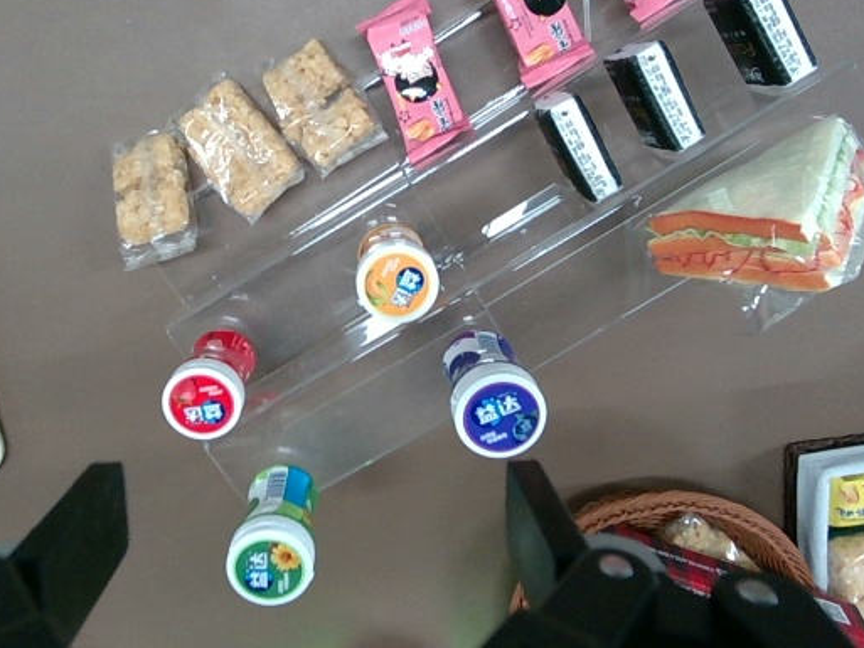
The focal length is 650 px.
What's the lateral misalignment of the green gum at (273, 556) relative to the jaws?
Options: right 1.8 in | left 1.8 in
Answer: left 1.8 in
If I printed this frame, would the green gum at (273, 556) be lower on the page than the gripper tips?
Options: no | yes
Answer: yes
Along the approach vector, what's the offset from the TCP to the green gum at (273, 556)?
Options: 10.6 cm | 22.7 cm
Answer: 22.7 cm
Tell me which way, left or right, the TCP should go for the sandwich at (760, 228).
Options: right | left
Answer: right
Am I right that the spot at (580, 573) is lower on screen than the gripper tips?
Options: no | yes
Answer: yes
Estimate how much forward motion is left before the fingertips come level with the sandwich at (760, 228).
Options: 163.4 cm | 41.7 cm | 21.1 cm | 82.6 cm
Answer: 21.1 cm
